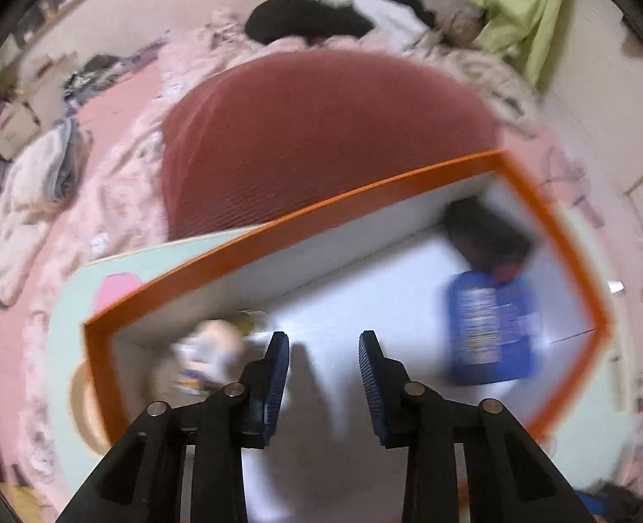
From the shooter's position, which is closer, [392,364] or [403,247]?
[392,364]

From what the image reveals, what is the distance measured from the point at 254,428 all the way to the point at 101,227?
41.6 cm

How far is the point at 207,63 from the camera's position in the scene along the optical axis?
484 mm

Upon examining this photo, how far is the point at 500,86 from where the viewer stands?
0.492 metres

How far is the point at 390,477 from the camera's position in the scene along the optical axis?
0.356 ft

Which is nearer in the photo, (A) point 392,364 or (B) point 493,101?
(A) point 392,364

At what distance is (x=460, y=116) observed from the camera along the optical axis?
0.186 m

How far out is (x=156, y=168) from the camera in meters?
0.360

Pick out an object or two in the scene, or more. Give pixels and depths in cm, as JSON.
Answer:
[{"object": "orange box", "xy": [281, 232], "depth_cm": 11.3}]

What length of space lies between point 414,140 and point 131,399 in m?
0.246

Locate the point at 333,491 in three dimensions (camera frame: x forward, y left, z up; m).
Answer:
(0.106, -0.006, -0.129)

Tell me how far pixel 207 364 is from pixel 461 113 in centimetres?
27.2

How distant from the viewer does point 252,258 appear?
117 mm

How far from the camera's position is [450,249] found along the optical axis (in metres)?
0.165

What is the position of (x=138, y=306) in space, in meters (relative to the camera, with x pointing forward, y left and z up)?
(0.101, 0.086, -0.020)

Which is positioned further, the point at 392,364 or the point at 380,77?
the point at 380,77

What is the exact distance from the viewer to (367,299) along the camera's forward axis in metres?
0.154
